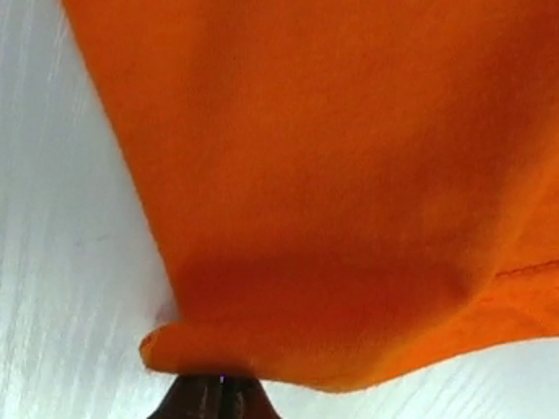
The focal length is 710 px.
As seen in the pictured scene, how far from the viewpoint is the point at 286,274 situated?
0.445 ft

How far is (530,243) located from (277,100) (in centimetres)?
6.3

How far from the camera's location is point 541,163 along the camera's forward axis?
13.0cm

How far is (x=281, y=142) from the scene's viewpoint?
122 mm

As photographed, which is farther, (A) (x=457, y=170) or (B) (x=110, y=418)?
(B) (x=110, y=418)

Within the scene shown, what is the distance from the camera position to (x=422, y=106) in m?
0.124

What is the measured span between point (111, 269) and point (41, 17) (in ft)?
0.156

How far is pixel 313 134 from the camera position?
0.402 feet

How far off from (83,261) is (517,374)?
0.108 metres

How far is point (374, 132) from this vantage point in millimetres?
125

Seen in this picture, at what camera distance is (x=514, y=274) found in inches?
5.84

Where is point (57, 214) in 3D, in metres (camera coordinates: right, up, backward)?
(-0.039, -0.001, -0.121)

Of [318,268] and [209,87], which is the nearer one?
[209,87]

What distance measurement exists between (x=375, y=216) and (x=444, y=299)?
0.023 m

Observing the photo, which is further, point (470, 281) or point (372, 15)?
point (470, 281)

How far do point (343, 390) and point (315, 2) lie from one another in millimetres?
81

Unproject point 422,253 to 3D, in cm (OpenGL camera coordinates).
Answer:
(2.7, -0.9, -13.7)

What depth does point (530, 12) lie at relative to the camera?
0.119m

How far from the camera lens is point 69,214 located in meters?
0.121

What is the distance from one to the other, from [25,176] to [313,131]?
0.049 meters

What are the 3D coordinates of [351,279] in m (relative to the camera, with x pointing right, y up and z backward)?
(0.014, -0.014, -0.137)
